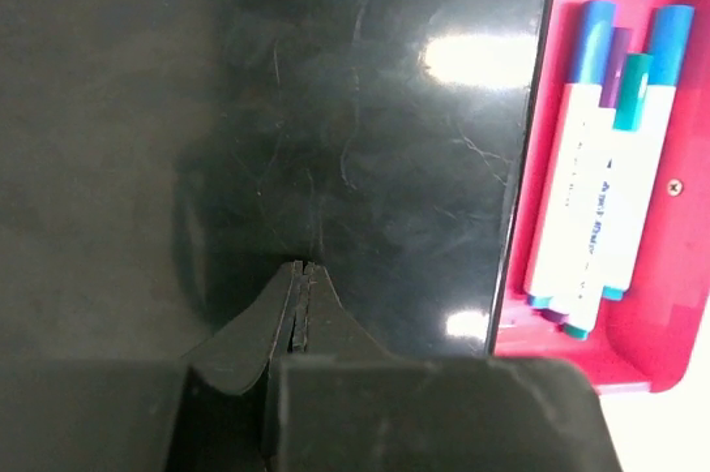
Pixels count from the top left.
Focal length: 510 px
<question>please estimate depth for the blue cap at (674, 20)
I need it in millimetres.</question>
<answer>about 199 mm</answer>
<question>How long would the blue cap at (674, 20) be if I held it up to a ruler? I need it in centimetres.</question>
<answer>about 3.0 cm</answer>
